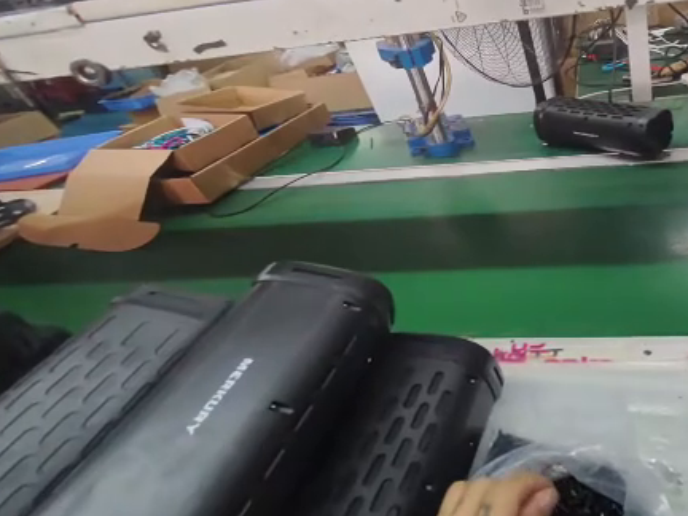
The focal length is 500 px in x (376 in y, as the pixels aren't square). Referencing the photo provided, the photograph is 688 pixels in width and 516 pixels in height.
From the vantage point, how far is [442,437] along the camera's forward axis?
0.390 metres

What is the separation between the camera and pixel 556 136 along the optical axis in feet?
2.583

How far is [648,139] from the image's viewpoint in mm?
647

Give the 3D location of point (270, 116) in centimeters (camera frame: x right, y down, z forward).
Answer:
(-16.9, -41.3, 117.9)

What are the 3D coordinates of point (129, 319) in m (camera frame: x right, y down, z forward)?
(-0.140, 0.049, 0.459)

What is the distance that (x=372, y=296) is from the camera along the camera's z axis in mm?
413

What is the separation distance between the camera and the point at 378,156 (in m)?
1.057

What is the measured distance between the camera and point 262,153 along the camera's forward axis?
3.699 feet

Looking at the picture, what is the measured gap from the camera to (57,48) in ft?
1.276

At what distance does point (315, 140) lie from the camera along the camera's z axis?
3.868ft

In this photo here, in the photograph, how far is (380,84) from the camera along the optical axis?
2.072 metres

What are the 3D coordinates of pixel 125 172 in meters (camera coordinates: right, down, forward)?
(-0.375, -0.216, 1.070)
